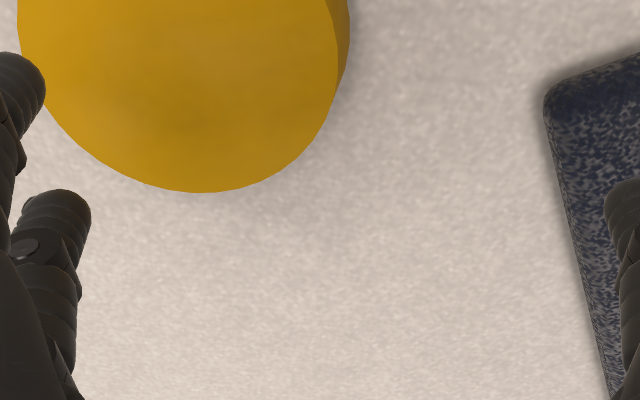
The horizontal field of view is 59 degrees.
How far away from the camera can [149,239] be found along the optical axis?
11.91 inches

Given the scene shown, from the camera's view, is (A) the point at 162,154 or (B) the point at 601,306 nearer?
(A) the point at 162,154

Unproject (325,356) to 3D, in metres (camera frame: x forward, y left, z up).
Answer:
(0.356, -0.003, -0.099)

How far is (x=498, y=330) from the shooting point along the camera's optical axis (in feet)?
1.114

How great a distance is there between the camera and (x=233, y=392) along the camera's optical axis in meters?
0.379

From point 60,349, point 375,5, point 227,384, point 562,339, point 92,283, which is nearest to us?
point 60,349

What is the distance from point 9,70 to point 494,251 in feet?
0.821

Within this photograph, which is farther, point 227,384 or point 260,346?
point 227,384

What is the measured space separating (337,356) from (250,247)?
10.1 cm

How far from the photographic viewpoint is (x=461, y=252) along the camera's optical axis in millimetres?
304

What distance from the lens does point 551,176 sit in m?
0.275

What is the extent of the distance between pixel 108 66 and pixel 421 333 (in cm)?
24.0

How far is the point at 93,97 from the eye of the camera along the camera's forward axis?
0.629 ft

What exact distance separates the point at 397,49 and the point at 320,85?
0.058 meters

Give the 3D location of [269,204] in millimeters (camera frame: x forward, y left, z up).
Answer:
(288, 26, -2)

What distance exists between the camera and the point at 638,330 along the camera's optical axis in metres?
0.103

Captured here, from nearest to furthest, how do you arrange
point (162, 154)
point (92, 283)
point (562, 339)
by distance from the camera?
1. point (162, 154)
2. point (92, 283)
3. point (562, 339)

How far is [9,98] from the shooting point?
0.367 ft

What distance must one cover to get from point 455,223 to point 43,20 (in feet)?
0.676

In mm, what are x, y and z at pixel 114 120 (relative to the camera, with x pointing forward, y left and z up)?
(196, 71, 28)

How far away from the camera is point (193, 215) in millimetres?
293

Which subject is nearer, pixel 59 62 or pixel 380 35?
pixel 59 62
